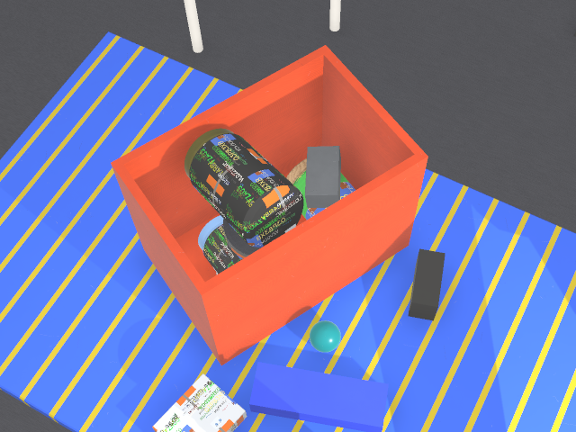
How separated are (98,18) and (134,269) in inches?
55.38

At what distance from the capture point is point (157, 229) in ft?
2.982

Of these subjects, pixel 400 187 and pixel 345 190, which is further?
pixel 345 190

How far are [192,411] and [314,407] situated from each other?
14.7cm

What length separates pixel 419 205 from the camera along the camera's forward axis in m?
1.168

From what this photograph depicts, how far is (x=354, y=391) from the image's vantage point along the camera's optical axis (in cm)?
100.9

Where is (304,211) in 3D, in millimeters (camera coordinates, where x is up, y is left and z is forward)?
(7, -22, 1112)

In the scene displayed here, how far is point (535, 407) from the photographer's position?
40.39 inches

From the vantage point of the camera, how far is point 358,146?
1078 millimetres

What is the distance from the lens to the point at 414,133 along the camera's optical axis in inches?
83.91

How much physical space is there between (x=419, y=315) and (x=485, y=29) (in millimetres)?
1423

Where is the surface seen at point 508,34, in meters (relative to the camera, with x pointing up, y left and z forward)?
(0.494, -0.600, 2.283)

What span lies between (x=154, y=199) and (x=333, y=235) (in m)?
0.239

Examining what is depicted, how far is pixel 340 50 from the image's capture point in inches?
89.35

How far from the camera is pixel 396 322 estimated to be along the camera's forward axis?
3.557 feet

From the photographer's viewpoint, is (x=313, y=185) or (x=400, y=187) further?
(x=313, y=185)

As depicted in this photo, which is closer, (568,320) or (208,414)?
(208,414)
